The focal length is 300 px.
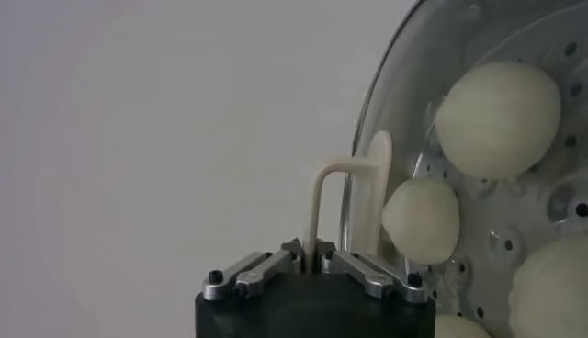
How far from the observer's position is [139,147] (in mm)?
456

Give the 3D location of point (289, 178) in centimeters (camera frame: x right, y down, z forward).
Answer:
(-0.9, 1.3, 48.7)

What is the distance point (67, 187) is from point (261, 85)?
33.9 centimetres

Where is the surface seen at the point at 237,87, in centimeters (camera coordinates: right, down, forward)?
(-8.5, -12.1, 44.5)

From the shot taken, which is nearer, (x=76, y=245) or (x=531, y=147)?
(x=531, y=147)

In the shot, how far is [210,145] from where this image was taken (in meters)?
0.463

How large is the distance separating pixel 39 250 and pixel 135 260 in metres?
0.147

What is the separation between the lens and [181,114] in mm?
448

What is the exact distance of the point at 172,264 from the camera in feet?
1.655

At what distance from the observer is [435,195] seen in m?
0.258

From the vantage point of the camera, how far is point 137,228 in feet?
1.593

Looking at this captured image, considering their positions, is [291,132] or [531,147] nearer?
[531,147]

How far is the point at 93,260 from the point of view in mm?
491

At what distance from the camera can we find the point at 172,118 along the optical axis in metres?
0.449

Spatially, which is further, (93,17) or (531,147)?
(93,17)

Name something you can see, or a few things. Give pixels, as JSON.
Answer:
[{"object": "cover", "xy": [404, 110]}]

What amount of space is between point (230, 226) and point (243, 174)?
0.090m

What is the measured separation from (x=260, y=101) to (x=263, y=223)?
0.197 meters
